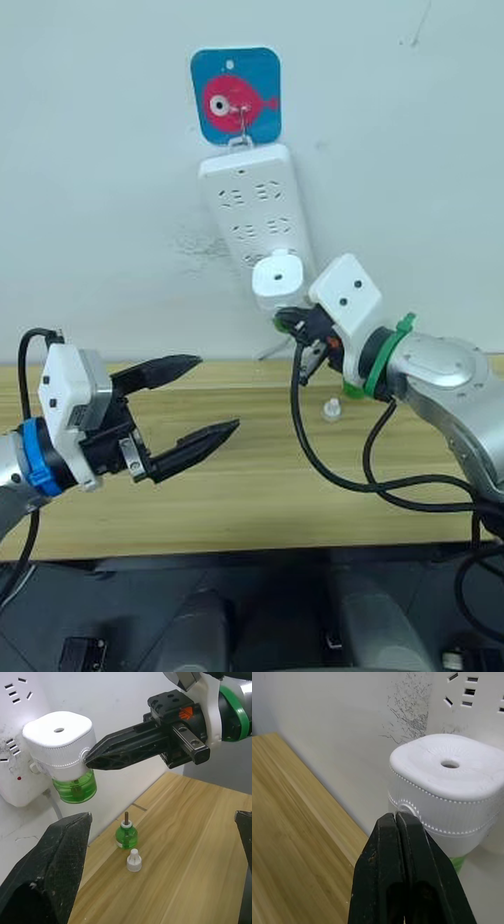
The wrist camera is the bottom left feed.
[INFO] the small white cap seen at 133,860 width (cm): 3
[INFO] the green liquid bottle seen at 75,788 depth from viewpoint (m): 0.21
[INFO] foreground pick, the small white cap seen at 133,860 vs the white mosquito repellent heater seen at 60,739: white mosquito repellent heater
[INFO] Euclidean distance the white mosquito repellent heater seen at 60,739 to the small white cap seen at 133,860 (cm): 26
